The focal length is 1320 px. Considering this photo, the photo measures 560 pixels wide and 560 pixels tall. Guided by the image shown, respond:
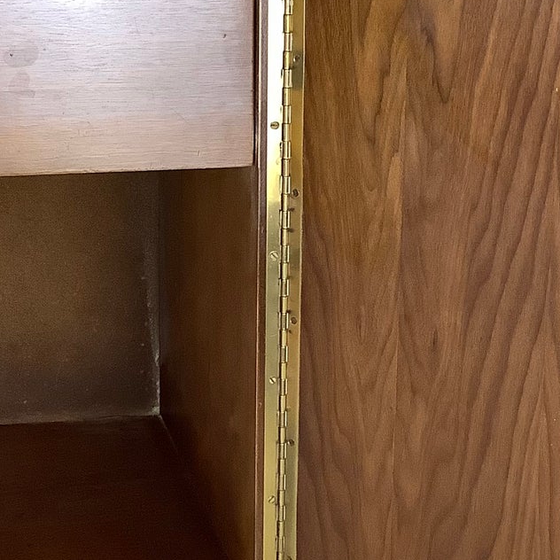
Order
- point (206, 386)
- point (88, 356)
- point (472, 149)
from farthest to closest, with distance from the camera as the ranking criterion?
point (88, 356) > point (206, 386) > point (472, 149)

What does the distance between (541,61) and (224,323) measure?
41 cm

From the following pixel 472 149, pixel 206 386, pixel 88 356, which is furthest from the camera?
pixel 88 356

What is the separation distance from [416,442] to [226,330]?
0.81 ft

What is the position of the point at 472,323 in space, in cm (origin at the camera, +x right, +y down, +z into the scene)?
(13, 3, 90)

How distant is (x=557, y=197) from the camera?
843 mm

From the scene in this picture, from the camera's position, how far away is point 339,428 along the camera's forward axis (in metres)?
0.98

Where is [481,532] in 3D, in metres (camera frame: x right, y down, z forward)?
(0.14, 0.18, 0.93)

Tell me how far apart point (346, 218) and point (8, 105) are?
0.25 metres

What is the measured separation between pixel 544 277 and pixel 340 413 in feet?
0.65

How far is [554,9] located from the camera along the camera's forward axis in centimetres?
82

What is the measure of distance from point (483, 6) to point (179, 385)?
656mm

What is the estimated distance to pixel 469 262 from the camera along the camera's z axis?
0.89 meters

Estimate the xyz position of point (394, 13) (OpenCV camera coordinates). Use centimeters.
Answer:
(8, -18, 88)

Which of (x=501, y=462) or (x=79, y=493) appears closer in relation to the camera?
(x=501, y=462)

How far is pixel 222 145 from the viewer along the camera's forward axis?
0.93 m

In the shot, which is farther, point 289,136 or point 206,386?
point 206,386

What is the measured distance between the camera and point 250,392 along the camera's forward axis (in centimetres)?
103

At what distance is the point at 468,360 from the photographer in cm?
91

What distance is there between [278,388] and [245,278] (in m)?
0.09

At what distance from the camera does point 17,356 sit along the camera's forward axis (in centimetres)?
148

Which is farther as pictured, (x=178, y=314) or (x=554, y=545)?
(x=178, y=314)

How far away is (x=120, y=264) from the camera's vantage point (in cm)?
148
